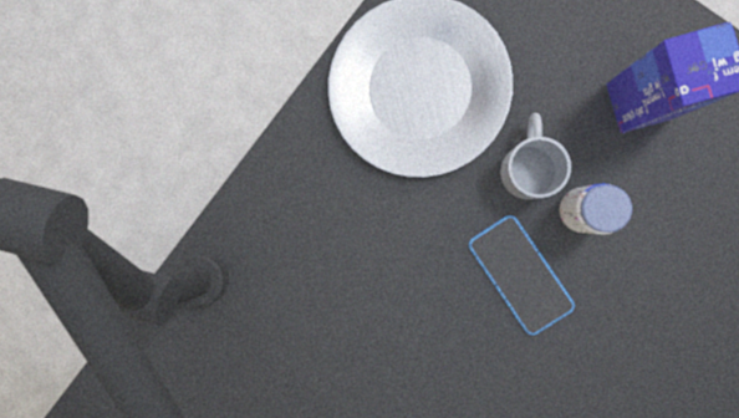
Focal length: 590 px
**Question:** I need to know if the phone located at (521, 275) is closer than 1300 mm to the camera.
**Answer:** yes

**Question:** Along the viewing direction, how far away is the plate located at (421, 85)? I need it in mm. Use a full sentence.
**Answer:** The plate located at (421, 85) lies at roughly 844 mm from the camera.

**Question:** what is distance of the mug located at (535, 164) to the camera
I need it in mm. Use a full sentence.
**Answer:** The image puts the mug located at (535, 164) at a depth of 827 mm.

